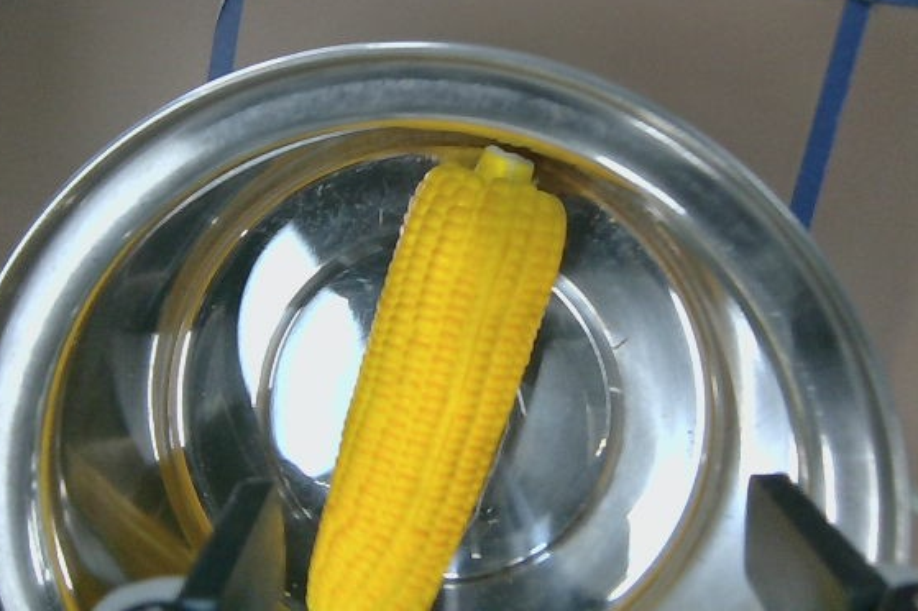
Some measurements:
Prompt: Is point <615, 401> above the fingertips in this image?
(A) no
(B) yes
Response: (B) yes

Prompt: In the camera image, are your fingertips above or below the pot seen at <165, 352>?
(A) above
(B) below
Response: (B) below

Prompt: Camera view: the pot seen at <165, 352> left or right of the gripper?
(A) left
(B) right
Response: (A) left

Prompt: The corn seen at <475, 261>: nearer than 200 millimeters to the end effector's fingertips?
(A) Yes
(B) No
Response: (A) Yes

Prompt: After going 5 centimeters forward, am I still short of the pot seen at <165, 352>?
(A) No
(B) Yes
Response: (B) Yes

